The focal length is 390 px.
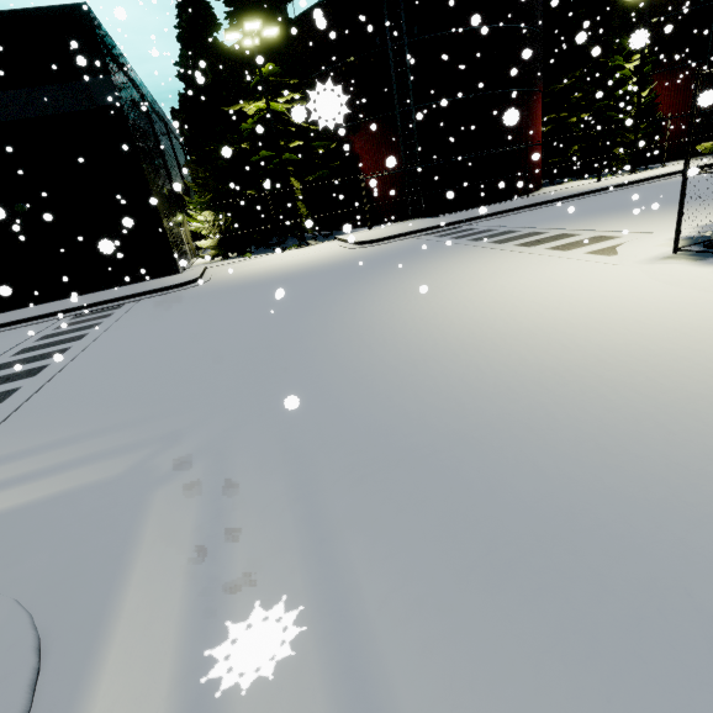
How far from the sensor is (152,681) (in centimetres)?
231

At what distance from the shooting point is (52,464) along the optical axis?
16.2 ft

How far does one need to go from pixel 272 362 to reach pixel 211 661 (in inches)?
191

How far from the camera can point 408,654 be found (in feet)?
7.29

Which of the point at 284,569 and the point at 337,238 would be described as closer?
the point at 284,569

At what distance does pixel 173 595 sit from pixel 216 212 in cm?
2409

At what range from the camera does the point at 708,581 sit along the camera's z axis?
2.30 m

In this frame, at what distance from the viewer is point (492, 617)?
91.7 inches

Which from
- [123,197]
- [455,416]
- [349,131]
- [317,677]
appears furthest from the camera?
[349,131]

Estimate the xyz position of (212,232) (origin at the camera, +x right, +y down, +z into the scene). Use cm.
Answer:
(-952, -819, 2609)

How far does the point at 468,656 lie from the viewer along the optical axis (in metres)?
2.16

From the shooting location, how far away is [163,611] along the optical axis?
107 inches

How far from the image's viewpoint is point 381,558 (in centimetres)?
282

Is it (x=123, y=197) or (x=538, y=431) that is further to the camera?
(x=123, y=197)

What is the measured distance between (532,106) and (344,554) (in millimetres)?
30477

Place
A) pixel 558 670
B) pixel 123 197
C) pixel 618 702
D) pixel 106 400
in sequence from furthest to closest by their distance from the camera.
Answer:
pixel 123 197 > pixel 106 400 > pixel 558 670 > pixel 618 702

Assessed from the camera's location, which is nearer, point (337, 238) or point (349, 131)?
point (337, 238)

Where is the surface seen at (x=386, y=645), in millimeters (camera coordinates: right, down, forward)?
(174, 1682, 2281)

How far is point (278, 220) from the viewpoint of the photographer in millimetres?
22720

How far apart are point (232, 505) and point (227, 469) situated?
603mm

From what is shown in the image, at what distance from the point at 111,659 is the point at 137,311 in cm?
1337

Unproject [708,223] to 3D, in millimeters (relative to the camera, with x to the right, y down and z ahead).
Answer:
(8942, -3367, 10155)

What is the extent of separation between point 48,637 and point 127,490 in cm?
153
